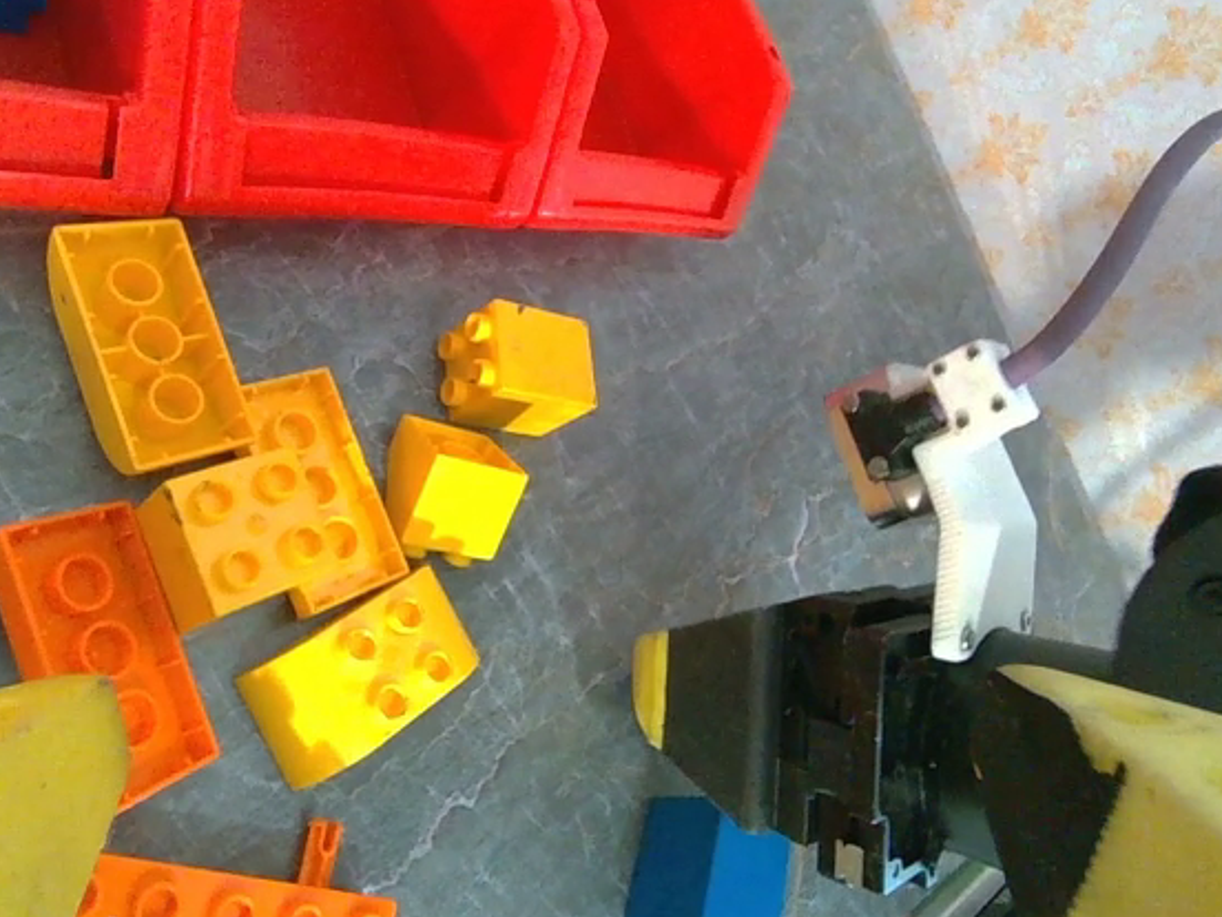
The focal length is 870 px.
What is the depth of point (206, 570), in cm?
18.7
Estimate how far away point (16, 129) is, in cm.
19.3
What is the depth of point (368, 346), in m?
0.279
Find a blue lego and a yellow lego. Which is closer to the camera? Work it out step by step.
Blue lego: pixel (707, 869), depth ≈ 25.0 cm
Yellow lego: pixel (328, 701), depth ≈ 21.3 cm
Depths: 21.3 < 25.0
Closer to the camera: yellow lego
